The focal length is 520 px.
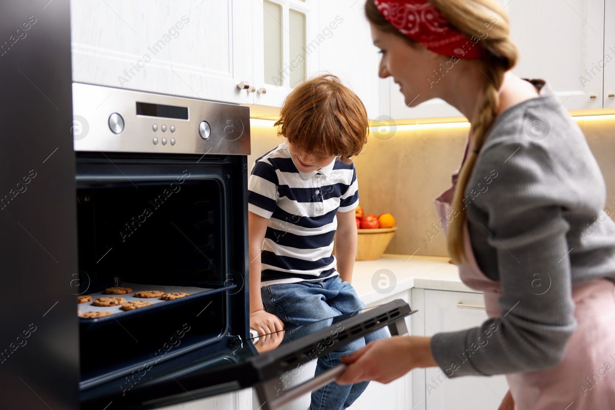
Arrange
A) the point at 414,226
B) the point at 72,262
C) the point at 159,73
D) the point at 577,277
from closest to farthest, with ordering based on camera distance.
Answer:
the point at 577,277
the point at 72,262
the point at 159,73
the point at 414,226

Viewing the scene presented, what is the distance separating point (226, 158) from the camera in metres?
1.03

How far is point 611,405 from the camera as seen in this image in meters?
0.66

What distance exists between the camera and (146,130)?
86cm

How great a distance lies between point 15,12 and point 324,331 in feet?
1.90

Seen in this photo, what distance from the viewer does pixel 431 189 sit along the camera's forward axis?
2350mm

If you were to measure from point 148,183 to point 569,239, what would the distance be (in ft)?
2.12

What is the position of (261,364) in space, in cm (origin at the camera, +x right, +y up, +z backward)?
(-5, -16, -53)

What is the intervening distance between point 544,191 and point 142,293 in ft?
2.44

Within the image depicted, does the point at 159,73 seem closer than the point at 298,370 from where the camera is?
Yes

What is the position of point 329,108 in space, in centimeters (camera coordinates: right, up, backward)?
(5, 23, -126)

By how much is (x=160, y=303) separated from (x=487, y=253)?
50 cm

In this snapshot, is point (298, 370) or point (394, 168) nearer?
point (298, 370)

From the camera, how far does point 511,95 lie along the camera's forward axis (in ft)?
2.09

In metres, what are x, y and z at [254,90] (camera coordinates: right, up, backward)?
(-0.13, 0.28, -1.29)

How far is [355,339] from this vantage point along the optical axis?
28.0 inches

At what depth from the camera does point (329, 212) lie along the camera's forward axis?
1440mm

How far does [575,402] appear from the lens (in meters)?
0.66

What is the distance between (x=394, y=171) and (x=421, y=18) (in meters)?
1.81

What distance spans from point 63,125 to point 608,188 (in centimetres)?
199

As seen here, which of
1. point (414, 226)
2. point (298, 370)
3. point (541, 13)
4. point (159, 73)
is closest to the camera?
point (159, 73)

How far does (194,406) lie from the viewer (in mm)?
1020

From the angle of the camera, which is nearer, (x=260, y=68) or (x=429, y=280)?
(x=260, y=68)
